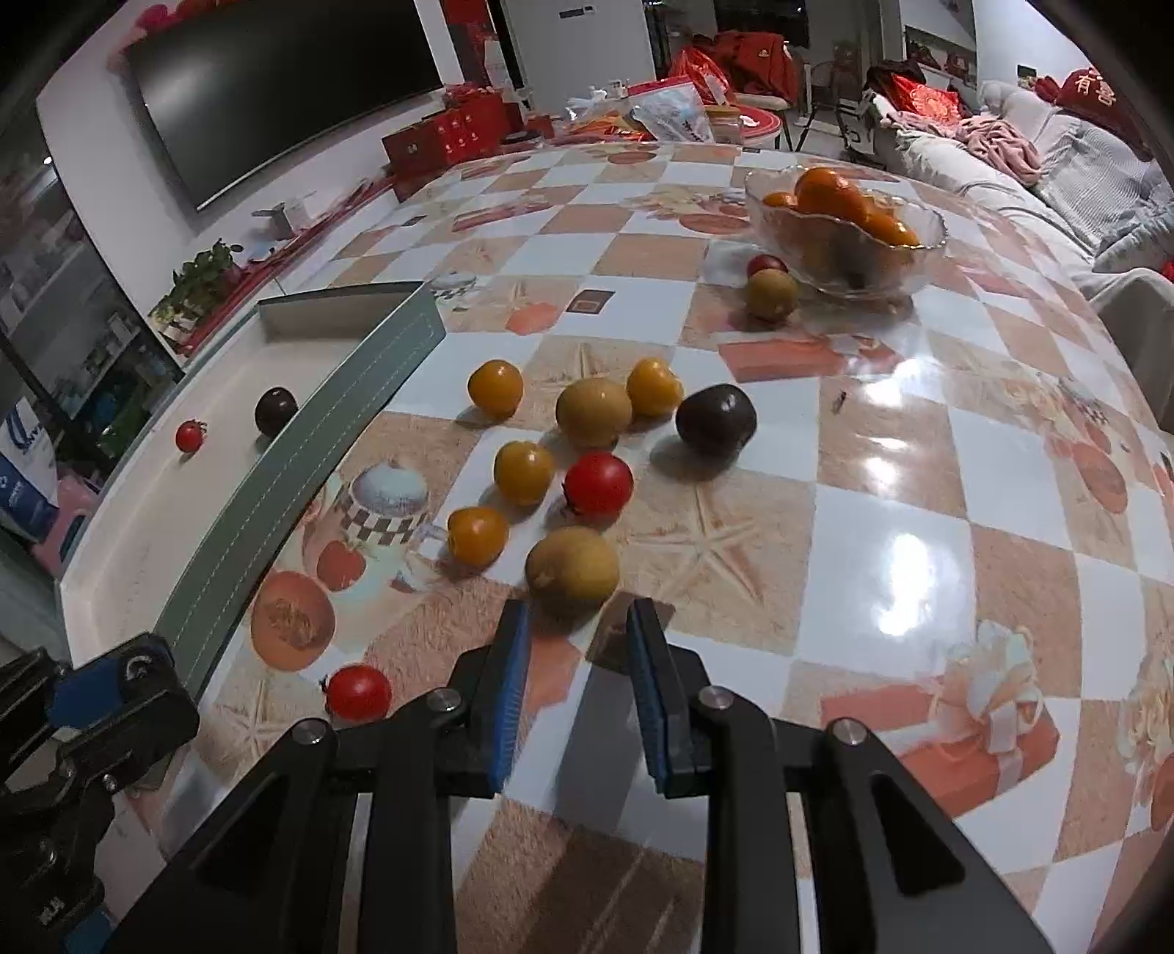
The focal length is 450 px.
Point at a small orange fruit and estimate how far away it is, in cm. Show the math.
Pixel: (495, 385)
Edge pixels: (482, 410), (512, 364)
Apparent size = √((512 − 482)² + (410 − 364)²) = 55 px
True size ≈ 2.2 cm
Depth = focal length × true size / apparent size = 450 × 2.2 / 55 = 18.0 cm
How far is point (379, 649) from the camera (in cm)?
13.9
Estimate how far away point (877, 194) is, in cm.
17.9
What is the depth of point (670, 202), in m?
0.30
